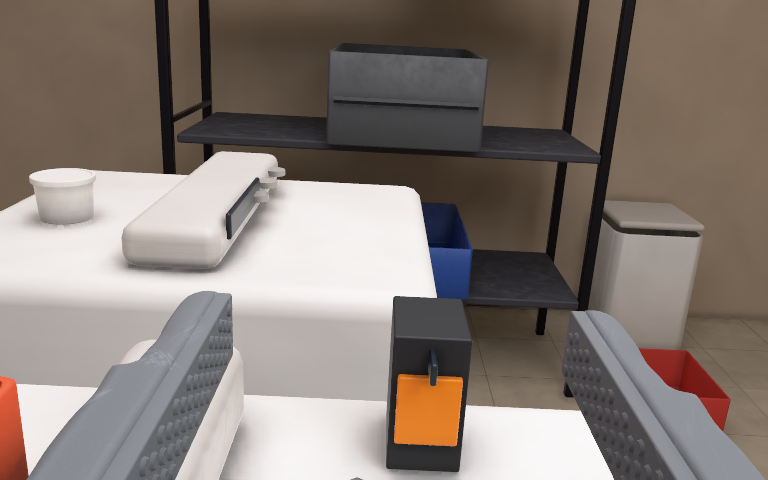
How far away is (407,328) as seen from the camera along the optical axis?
53.1cm

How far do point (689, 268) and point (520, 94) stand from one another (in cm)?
98.4

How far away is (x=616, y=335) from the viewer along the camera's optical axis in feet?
0.494

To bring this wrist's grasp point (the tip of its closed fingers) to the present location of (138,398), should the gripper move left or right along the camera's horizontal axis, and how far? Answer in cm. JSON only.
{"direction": "left", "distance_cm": 4.6}

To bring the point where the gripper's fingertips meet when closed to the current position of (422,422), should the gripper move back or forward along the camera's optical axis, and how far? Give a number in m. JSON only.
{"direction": "forward", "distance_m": 0.368}

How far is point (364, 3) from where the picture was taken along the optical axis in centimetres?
277.7

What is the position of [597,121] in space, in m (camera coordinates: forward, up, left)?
(2.921, 0.507, -0.913)

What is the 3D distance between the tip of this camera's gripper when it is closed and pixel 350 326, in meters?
0.695

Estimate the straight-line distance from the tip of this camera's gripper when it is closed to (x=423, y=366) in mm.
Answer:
366

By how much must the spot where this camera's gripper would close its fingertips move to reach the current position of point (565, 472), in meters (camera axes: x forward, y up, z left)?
(0.398, -0.170, -0.146)

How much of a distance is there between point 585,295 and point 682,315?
719 mm

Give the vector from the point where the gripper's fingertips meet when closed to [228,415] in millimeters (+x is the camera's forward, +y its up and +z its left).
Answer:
(364, -114, 125)

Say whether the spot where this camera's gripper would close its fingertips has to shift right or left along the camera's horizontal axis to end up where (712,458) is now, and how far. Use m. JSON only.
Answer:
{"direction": "right", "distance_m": 0.048}

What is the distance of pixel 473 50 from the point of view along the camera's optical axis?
2.832m

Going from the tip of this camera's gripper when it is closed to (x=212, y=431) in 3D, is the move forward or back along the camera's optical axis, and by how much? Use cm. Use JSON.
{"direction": "forward", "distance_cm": 31.8}

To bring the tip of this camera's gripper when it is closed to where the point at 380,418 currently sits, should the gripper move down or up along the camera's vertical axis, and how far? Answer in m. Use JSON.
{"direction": "down", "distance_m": 0.141}

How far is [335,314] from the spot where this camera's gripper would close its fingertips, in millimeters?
692

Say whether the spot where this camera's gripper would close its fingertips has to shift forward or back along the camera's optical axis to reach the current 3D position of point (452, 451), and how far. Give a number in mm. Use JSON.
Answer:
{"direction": "forward", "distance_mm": 382}

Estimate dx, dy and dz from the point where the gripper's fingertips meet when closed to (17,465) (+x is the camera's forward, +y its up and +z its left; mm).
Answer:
(272, -122, 239)

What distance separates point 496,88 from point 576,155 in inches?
31.63
